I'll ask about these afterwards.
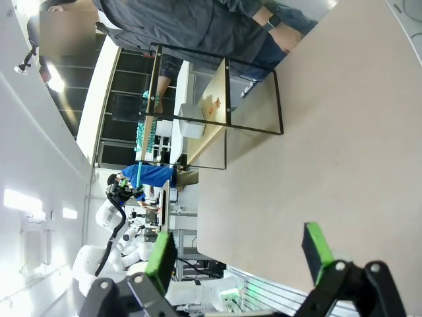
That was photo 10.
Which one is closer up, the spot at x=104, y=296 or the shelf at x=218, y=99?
the spot at x=104, y=296

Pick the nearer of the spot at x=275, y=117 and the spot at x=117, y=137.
the spot at x=275, y=117

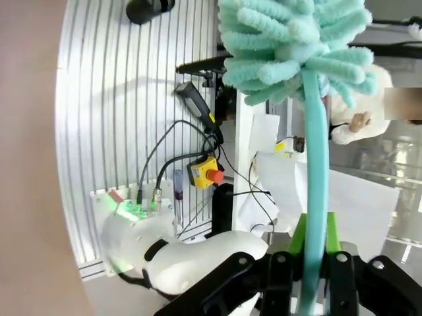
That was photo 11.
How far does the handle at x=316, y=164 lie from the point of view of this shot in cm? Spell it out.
ten centimetres

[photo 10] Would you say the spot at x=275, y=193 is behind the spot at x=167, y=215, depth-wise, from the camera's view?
no

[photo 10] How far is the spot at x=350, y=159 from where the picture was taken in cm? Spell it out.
thirty-eight centimetres

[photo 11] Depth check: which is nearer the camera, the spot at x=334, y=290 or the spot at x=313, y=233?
the spot at x=334, y=290

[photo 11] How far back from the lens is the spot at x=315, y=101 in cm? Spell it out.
ten centimetres

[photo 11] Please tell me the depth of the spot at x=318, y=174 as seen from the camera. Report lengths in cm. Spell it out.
ten centimetres

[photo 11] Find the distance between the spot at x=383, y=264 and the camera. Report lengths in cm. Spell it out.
eight centimetres

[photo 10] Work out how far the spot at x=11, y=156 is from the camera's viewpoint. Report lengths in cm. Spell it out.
one hundred seventy-nine centimetres

